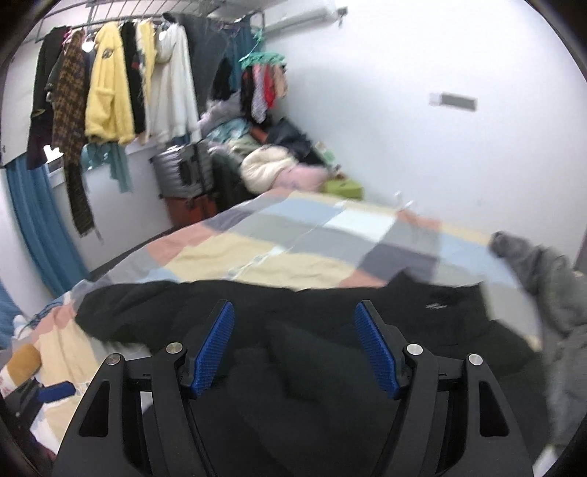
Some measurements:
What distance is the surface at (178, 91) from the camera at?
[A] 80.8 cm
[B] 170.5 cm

[A] 80.8 cm

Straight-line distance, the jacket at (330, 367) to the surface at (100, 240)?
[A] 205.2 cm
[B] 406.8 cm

[A] 205.2 cm

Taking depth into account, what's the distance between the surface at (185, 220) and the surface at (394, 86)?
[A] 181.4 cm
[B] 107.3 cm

[A] 181.4 cm

